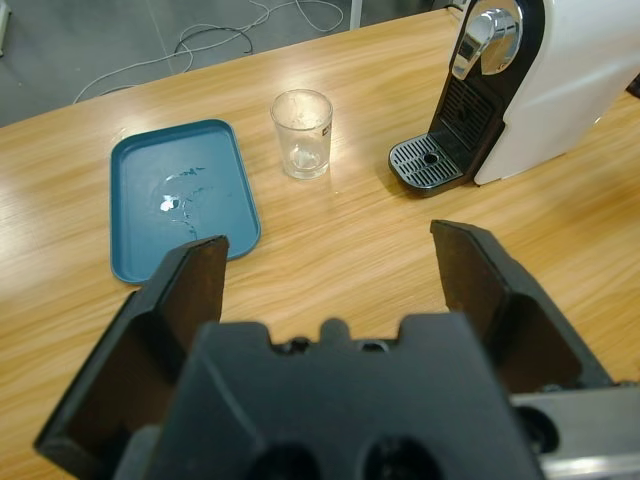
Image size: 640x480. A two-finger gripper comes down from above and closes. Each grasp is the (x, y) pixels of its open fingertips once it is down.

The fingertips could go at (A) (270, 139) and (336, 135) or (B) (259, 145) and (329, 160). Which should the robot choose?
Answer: A

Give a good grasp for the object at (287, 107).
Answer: [[267, 133], [338, 129]]

